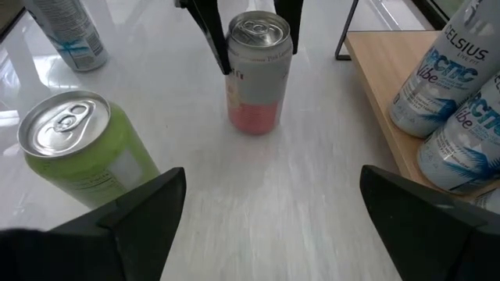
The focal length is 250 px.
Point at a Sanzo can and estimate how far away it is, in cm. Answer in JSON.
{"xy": [86, 152], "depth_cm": 15.6}
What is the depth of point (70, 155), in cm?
15.3
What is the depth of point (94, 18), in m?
0.446
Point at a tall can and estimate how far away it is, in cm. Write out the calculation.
Pixel: (61, 18)
Opposite edges: (51, 41), (87, 15)
Size in the image = √((87 − 51)² + (41 − 15)²) = 44 px
Physical size ≈ 5.6 cm
Depth = focal length × physical size / size in the image = 250 × 5.6 / 44 = 31.8 cm
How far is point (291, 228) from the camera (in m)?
0.250
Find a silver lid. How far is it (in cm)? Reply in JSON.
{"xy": [65, 123], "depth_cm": 16.2}
